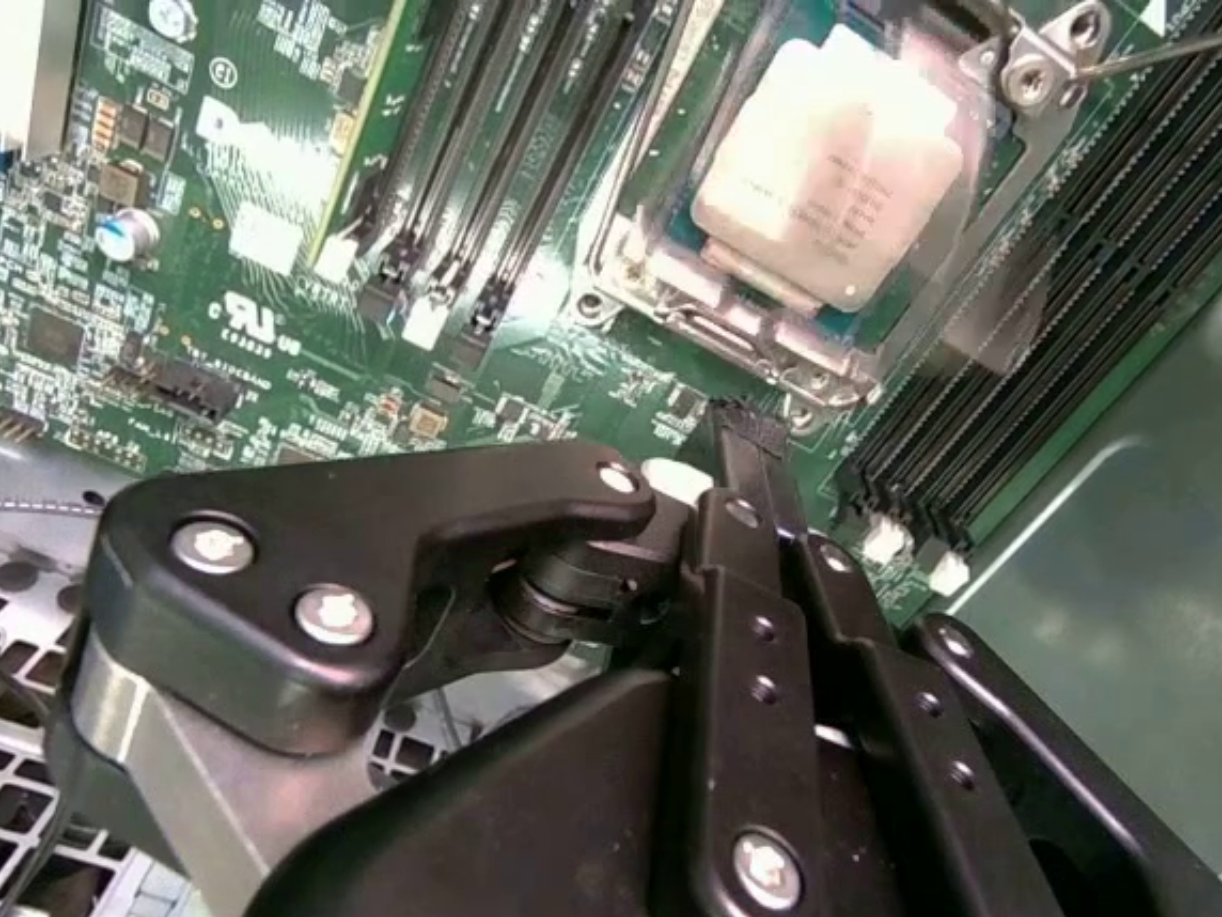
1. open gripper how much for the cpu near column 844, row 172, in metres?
Approx. 0.043m
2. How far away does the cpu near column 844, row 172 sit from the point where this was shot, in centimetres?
Approx. 16.3cm
